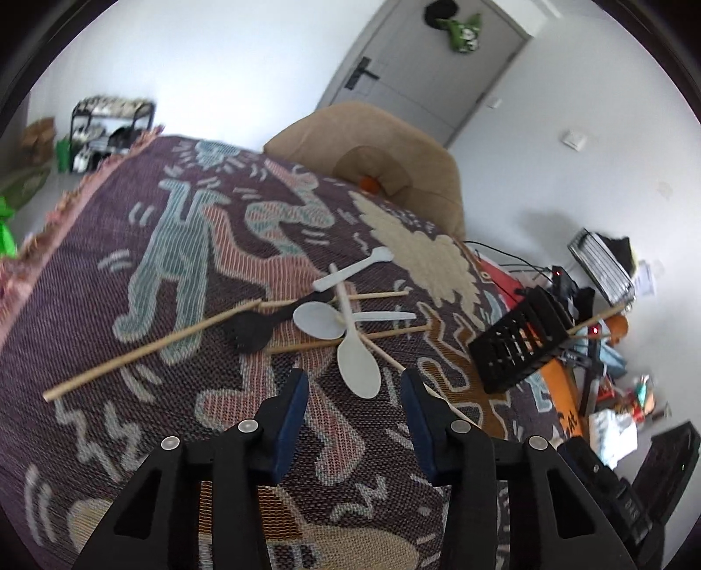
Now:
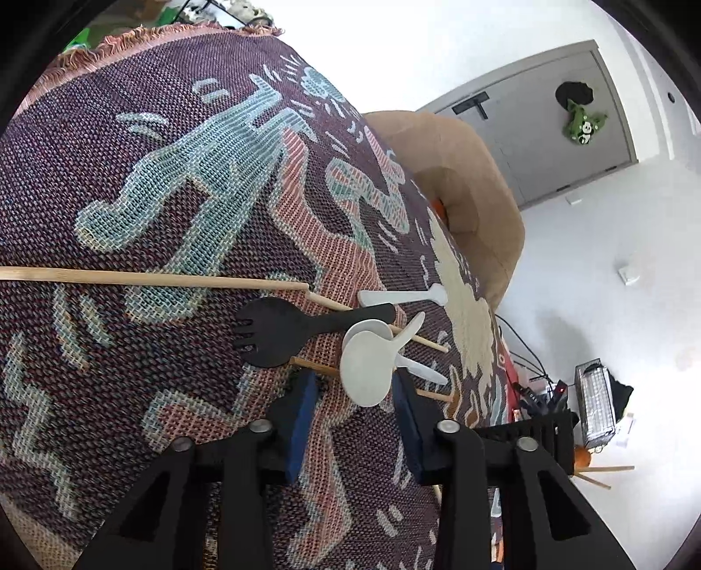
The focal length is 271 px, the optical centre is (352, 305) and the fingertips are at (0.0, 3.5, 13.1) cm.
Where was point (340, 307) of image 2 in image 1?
[289, 302]
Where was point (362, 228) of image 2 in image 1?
[290, 242]
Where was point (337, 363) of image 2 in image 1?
[301, 337]
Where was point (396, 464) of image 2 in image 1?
[388, 390]
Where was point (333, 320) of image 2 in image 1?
[287, 311]
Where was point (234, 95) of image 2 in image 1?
[158, 206]
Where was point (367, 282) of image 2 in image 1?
[306, 276]
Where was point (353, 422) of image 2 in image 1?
[332, 370]
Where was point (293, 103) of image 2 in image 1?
[200, 184]
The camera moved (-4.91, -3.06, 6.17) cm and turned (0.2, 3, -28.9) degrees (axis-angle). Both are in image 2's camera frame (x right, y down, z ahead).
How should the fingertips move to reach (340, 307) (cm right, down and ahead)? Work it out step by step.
Match in image 1: (289, 302)
Lens distortion: small
Without the rotation = (289, 302) rotated by (-0.2, -3, 28.9) degrees = (284, 269)
Shift in x = 284 - 340 = -56 px
Pixels from centre = 284 - 352 = -68 px
Depth = (focal length * move right - pixels from centre * move ahead) / shift = (271 * (-4.91) - (-68) * 6.17) / (-56) = (-1330.61 - (-419.56)) / (-56) = -911.05 / (-56) = 16.3 cm
Right of the camera = (x - centre x) * depth / focal length = (340 - 352) * 16.3 / 271 = -0.7 cm
Down from the camera = (y - centre y) * depth / focal length = (307 - 305) * 16.3 / 271 = 0.1 cm
Offset = (right, down, depth) - fingertips = (-0.7, 0.1, 16.3) - (0.0, 3.5, 13.1) = (-0.7, -3.4, 3.2) cm
Is that point where the fingertips would close? no
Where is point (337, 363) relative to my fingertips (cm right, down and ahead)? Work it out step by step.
Match in image 1: (301, 337)
Lens distortion: small
Without the rotation = (301, 337) rotated by (-0.2, -3, 28.9) degrees = (277, 306)
Shift in x = 277 - 337 = -60 px
Pixels from centre = 277 - 352 = -75 px
Depth = (focal length * move right - pixels from centre * move ahead) / shift = (271 * (-4.91) - (-75) * 6.17) / (-60) = (-1330.61 - (-462.75)) / (-60) = -867.86 / (-60) = 14.5 cm
Right of the camera = (x - centre x) * depth / focal length = (337 - 352) * 14.5 / 271 = -0.8 cm
Down from the camera = (y - centre y) * depth / focal length = (363 - 305) * 14.5 / 271 = 3.1 cm
Offset = (right, down, depth) - fingertips = (-0.8, 3.1, 14.5) - (0.0, 3.5, 13.1) = (-0.8, -0.4, 1.4) cm
Is that point where the fingertips would close? maybe
